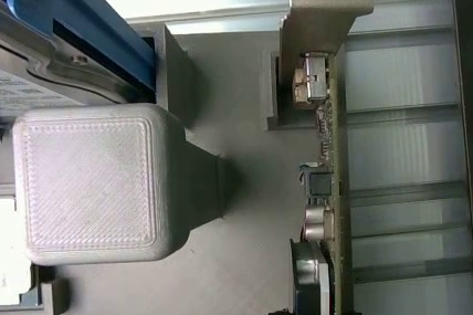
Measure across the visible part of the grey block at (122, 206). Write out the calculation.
Physical size ≈ 2.8 cm
Endpoints: (117, 105), (125, 262)
Apparent size = √((125 - 117)² + (262 - 105)²) = 157 px
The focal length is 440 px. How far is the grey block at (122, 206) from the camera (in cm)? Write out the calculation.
Distance = focal length · physical size / apparent size = 440 · 2.8 / 157 = 7.8 cm
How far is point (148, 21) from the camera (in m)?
0.22
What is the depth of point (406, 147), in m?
0.22
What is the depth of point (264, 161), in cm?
21.8
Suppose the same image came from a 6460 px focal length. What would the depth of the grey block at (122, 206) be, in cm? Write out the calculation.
Distance = focal length · physical size / apparent size = 6460 · 2.8 / 157 = 115.2 cm
